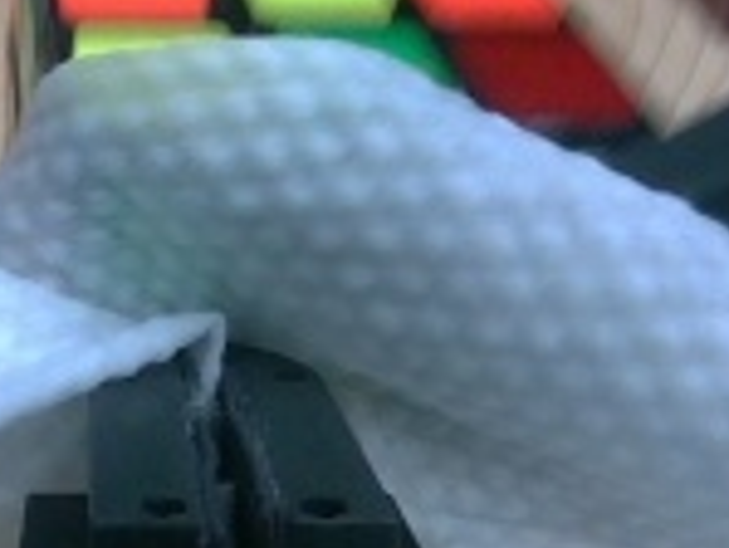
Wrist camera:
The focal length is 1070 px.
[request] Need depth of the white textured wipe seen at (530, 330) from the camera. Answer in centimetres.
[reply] 9.8 cm from the camera.
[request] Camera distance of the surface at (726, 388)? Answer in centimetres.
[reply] I'd estimate 10.1 cm.
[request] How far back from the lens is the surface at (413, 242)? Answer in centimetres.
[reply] I'd say 9.5 cm.
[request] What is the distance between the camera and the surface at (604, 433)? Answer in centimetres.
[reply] It's 9.5 cm away.
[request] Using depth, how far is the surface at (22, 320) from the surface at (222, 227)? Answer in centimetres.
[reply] About 2.1 cm apart.
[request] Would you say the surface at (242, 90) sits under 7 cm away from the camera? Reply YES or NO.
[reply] NO.
